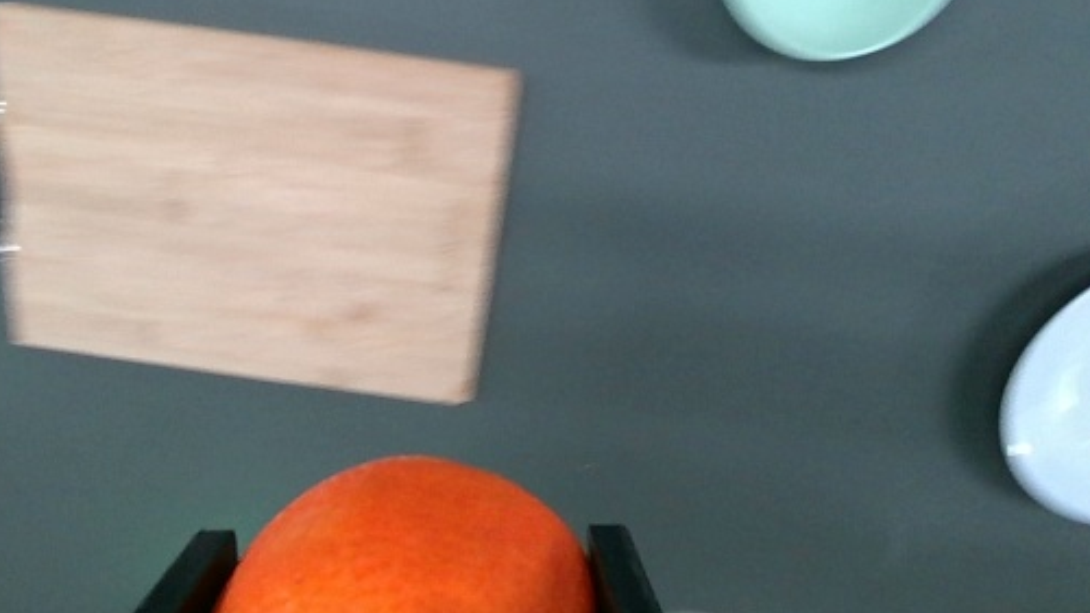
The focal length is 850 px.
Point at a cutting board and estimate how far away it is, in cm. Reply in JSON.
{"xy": [258, 206], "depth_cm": 56.5}
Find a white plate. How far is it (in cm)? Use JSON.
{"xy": [1082, 389], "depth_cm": 58.5}
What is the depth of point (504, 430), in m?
0.64
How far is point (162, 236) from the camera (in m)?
0.58
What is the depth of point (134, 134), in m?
0.55
